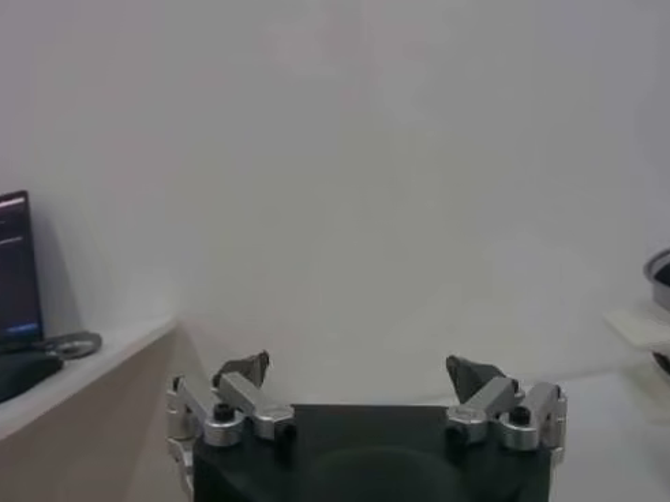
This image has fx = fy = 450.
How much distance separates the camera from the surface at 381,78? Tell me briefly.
25.8 inches, roughly.
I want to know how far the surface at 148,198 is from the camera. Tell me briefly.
That's 29.0 inches.
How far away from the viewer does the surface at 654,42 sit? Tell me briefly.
The surface at 654,42 sits about 23.4 inches away.
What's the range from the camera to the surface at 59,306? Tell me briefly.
Somewhere near 31.1 inches.
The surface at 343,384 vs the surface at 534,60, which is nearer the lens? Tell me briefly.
the surface at 534,60
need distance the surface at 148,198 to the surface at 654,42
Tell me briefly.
Somewhere around 30.3 inches.
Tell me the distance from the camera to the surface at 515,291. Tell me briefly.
26.1 inches.
